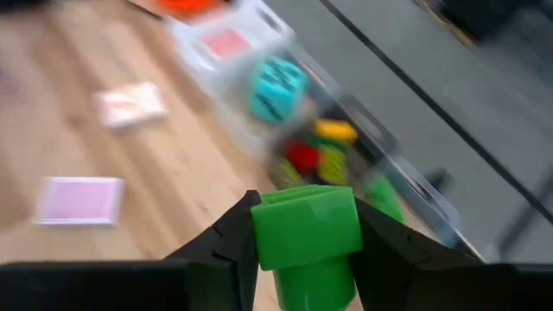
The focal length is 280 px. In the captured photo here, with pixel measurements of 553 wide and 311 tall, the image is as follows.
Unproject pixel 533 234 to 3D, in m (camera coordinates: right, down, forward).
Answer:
(1.433, 0.434, 1.555)

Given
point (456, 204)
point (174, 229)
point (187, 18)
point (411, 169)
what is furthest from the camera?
point (456, 204)

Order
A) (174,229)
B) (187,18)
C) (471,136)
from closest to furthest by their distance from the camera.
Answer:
1. (174,229)
2. (187,18)
3. (471,136)

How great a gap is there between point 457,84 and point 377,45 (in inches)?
25.00

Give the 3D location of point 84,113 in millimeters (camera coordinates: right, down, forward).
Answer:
(-318, -71, 461)

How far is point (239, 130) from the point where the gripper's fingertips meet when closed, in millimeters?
336

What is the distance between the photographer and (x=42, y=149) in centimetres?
42.2

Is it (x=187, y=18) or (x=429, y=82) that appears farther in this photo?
(x=429, y=82)

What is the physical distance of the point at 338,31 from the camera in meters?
2.088

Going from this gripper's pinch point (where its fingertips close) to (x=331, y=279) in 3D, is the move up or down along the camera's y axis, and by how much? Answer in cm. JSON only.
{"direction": "down", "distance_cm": 1.9}

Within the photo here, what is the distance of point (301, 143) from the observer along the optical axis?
1.605 feet

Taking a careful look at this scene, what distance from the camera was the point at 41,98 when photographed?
0.458 meters

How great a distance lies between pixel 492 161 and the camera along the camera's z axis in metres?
1.738

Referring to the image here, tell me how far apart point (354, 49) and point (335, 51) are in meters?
0.158

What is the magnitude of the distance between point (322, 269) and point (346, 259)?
0.033 feet

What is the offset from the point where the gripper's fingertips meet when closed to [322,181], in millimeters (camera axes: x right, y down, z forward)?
(63, 22, 340)

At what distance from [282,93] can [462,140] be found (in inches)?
70.07

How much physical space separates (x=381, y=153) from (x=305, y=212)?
0.451 metres

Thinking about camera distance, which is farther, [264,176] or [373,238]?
[264,176]

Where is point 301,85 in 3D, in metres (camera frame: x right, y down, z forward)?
(0.041, -0.120, 0.472)

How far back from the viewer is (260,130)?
1.685 ft

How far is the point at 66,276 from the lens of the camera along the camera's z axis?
35 millimetres

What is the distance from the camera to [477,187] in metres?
1.629

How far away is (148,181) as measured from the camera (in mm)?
433

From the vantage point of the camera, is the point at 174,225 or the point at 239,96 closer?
the point at 174,225

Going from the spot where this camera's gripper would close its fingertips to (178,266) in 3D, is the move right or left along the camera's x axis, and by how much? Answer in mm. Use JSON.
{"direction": "left", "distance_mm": 23}

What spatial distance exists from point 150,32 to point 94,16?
0.112m
